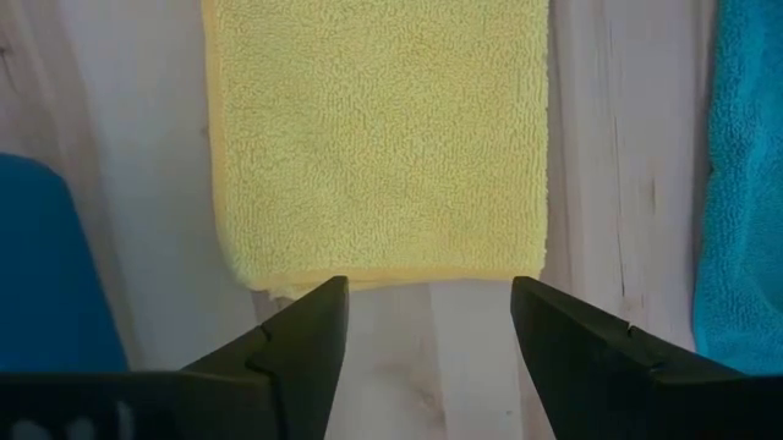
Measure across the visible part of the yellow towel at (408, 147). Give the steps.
Actual size ≈ 15.7 cm
Edges: (212, 147), (545, 147)
Apparent size = 545 − 212 = 333 px
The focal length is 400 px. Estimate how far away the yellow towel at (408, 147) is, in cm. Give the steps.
Distance from the camera = focal length × actual size / apparent size = 400 × 15.7 / 333 = 18.9 cm
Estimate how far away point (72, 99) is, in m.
0.167
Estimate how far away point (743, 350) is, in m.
0.227
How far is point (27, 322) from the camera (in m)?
0.131
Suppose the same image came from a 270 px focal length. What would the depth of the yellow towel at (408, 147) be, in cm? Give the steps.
Distance from the camera = focal length × actual size / apparent size = 270 × 15.7 / 333 = 12.7 cm
